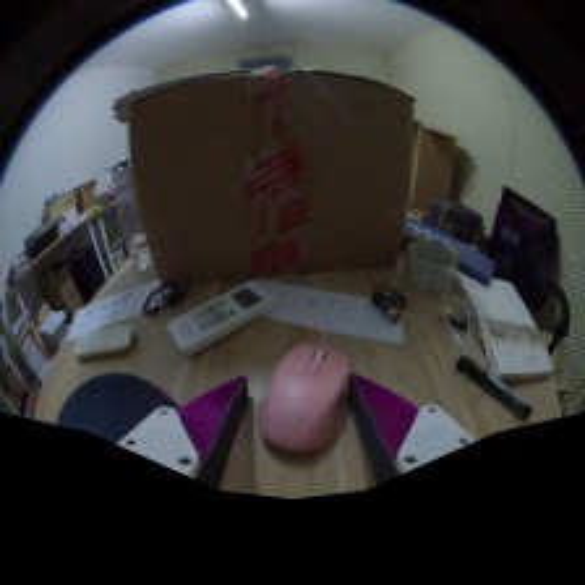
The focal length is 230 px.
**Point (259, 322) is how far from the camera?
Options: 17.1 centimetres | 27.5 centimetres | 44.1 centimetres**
27.5 centimetres

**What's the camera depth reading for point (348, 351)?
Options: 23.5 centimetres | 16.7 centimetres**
23.5 centimetres

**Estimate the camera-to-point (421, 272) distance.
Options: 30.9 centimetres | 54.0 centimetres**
30.9 centimetres

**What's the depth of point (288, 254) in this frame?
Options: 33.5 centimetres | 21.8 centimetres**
33.5 centimetres

